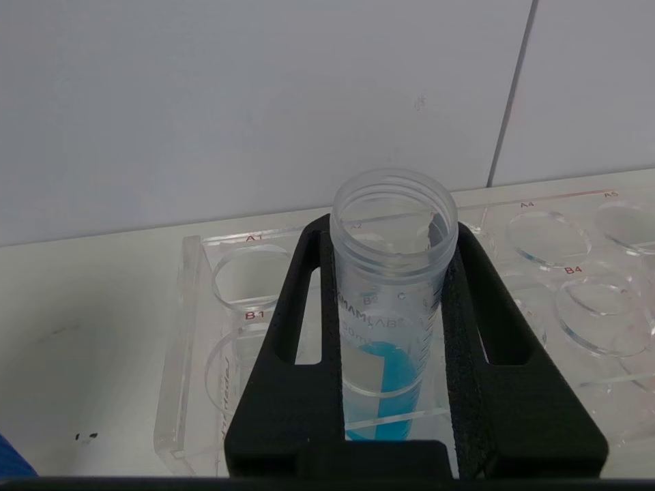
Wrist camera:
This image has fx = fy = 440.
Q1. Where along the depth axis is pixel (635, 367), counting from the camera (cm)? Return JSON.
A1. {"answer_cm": 21.3}

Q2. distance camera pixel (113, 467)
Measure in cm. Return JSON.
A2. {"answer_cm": 19.8}

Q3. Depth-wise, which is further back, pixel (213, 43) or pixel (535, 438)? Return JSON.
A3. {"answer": "pixel (213, 43)"}

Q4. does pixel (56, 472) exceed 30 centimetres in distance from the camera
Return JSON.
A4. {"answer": false}

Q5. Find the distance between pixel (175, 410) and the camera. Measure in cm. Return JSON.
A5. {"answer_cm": 21.7}

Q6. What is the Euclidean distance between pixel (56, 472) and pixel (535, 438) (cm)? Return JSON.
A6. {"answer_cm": 21.5}

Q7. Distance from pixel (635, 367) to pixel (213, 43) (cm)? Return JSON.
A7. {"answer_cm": 26.2}

